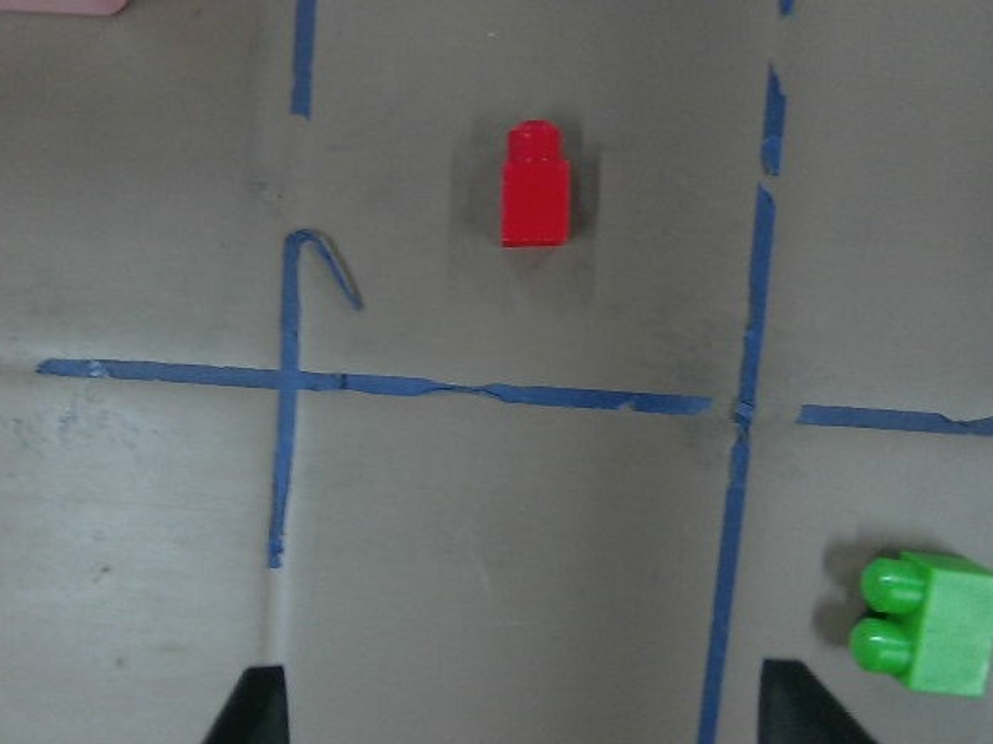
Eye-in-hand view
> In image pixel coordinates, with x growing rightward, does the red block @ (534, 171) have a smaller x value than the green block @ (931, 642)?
yes
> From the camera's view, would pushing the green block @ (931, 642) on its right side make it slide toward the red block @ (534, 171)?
yes
